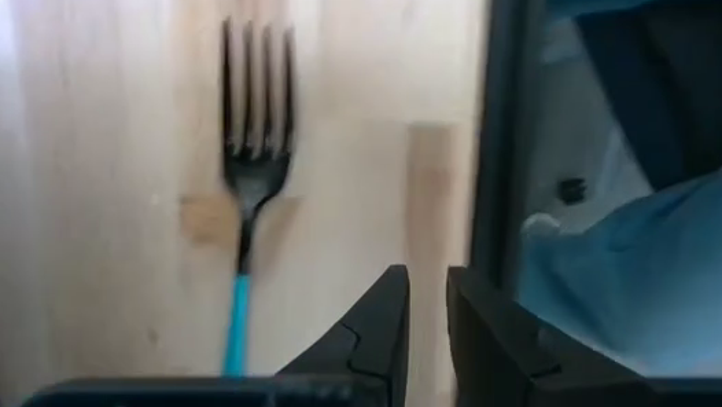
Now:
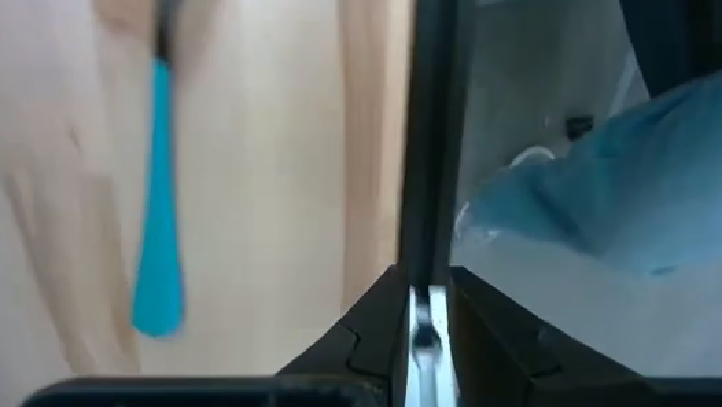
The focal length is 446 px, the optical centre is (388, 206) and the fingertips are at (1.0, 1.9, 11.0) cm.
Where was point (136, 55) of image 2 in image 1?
[218, 260]
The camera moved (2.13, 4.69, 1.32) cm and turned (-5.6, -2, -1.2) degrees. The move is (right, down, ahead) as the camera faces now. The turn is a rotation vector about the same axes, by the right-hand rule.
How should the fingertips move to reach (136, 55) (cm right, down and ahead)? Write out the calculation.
Same point in image 1: (218, 260)
Lens distortion: small
With the camera's turn undone = (218, 260) rotated by (5.6, 2, 1.2) degrees = (236, 212)
Shift in y = 212 - 55 = 157 px
Pixels from centre = 212 - 206 = 6 px
Depth = (focal length * move down - pixels from centre * move ahead) / shift = (446 * 4.69 - 6 * 1.32) / 157 = (2091.74 - 7.92) / 157 = 2083.82 / 157 = 13.3 cm
Right of the camera = (x - centre x) * depth / focal length = (136 - 388) * 13.3 / 446 = -7.5 cm
Down from the camera = (y - centre y) * depth / focal length = (55 - 206) * 13.3 / 446 = -4.5 cm
From the fingertips = (right, down, depth) - fingertips = (-7.5, -4.5, 13.3) - (1.0, 1.9, 11.0) = (-8.5, -6.4, 2.3) cm
If I closed now, would that point be between the fingertips? no
